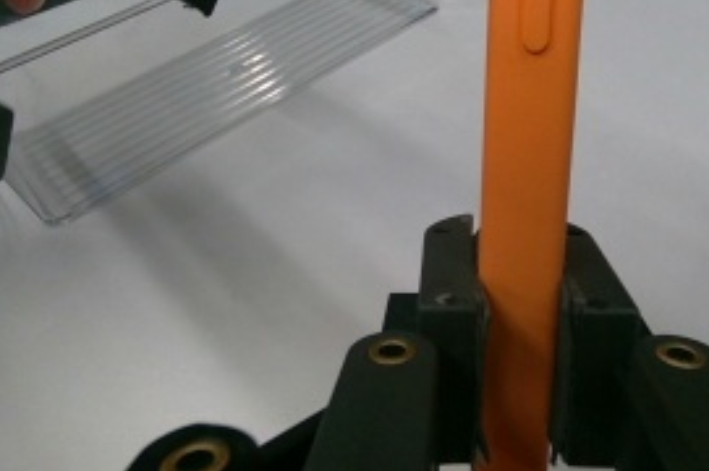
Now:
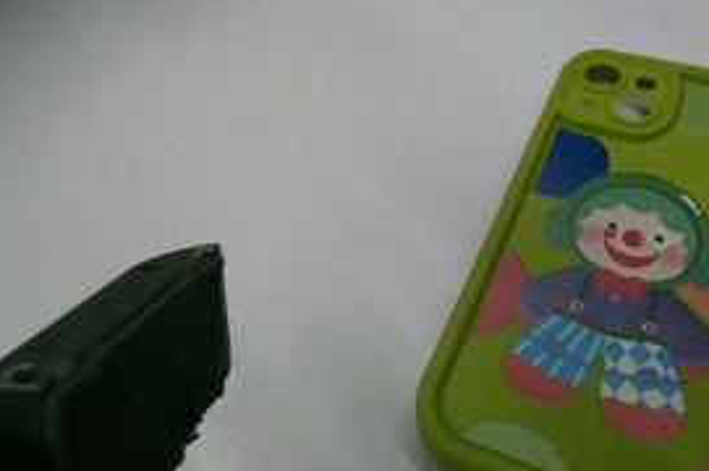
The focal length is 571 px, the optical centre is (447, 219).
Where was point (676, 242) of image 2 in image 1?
out of view
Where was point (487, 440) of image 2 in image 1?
out of view
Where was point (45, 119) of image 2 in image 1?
[4, 453]
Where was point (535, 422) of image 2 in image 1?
out of view
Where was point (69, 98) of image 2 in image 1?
[36, 415]
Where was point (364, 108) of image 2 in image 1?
hidden
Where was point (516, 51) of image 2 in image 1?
hidden
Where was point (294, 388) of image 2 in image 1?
out of view
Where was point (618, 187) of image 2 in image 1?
out of view
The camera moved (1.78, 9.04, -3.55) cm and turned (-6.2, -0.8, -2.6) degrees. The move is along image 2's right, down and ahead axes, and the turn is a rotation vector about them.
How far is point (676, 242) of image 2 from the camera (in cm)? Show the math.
In image 1: out of view, so can't triangulate
Depth by eye ≈ 15.4 cm
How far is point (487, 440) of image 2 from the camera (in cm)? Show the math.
In image 1: out of view, so can't triangulate
Depth by eye ≈ 12.7 cm
